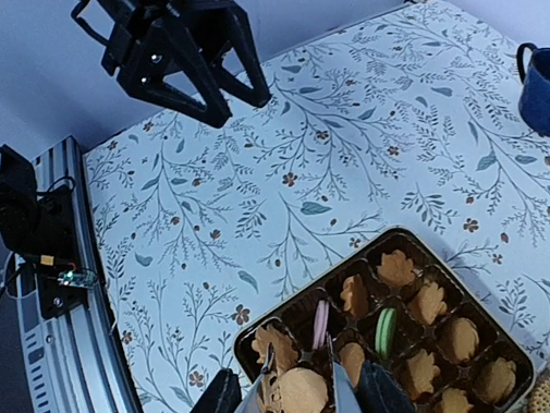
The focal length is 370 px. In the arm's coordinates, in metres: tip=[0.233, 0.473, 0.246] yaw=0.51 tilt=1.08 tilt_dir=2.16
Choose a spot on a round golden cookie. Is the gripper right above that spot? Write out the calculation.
Round golden cookie: at (300, 395)
Where the gripper would land: (341, 412)
Error right in the image: about -0.027 m
Error up in the image: about 0.012 m
Image right, in the arm's axes = (cos(yaw), sin(yaw)) = (cos(0.51), sin(0.51)) = (0.873, 0.488)
Image up, in the arm's axes = (-sin(yaw), cos(yaw)) = (-0.488, 0.873)
Move = error right * image right + error up * image up = -0.027 * (0.873, 0.488) + 0.012 * (-0.488, 0.873) = (-0.029, -0.003) m
Goal = tip + move = (0.233, 0.473) + (-0.029, -0.003) = (0.204, 0.470) m
Length of the move = sqrt((-0.029)^2 + (-0.003)^2) = 0.029 m
Lined up (within 0.02 m)? 0.029 >= 0.02, so no
